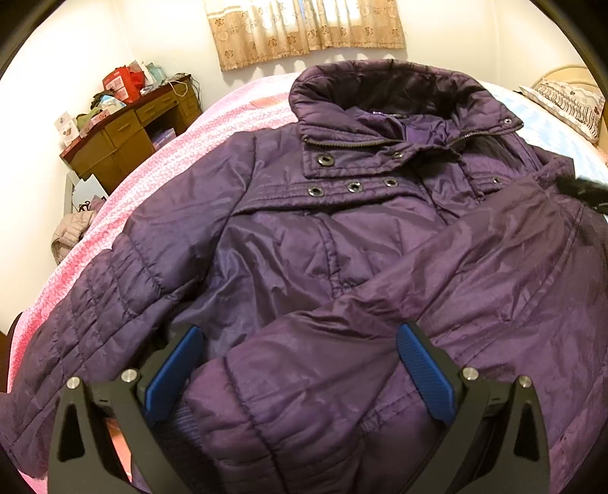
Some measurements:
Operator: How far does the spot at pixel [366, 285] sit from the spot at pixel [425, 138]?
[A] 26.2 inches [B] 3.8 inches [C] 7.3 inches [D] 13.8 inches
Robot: C
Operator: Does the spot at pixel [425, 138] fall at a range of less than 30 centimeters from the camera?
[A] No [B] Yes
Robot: B
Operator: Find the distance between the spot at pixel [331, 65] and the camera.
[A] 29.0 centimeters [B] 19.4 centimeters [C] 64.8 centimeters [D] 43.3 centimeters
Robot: B
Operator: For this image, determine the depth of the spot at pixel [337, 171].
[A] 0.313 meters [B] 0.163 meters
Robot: B
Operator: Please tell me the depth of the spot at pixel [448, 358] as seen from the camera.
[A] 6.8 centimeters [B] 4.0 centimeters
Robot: A
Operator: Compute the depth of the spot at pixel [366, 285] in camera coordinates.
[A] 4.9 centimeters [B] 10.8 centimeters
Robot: B
